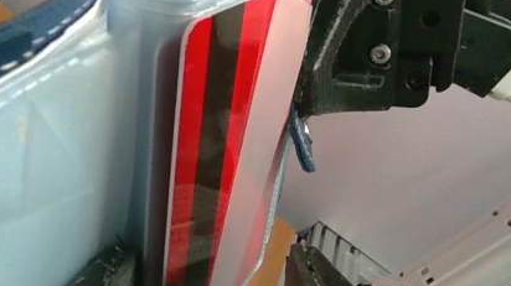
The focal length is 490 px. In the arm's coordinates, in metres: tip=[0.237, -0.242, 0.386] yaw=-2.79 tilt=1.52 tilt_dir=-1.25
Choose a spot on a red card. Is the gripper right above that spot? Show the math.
Red card: at (220, 177)
Where the gripper would land: (210, 273)
Error right in the picture: about -0.008 m (measured in the arm's xy plane; from this camera angle, the point appears right of the landing spot)
Error up in the picture: about 0.006 m
Picture right, in the arm's axes = (cos(yaw), sin(yaw)) = (cos(-2.79), sin(-2.79)) = (-0.939, -0.344)
Picture up, in the arm's axes = (-sin(yaw), cos(yaw)) = (0.344, -0.939)
Move = error right * picture right + error up * picture up = -0.008 * (-0.939, -0.344) + 0.006 * (0.344, -0.939) = (0.010, -0.003) m
Goal = tip + move = (0.237, -0.242) + (0.010, -0.003) = (0.247, -0.245) m
Length of the move = sqrt(0.010^2 + (-0.003)^2) = 0.010 m
Lined up (within 0.02 m)? 0.010 < 0.02, so yes
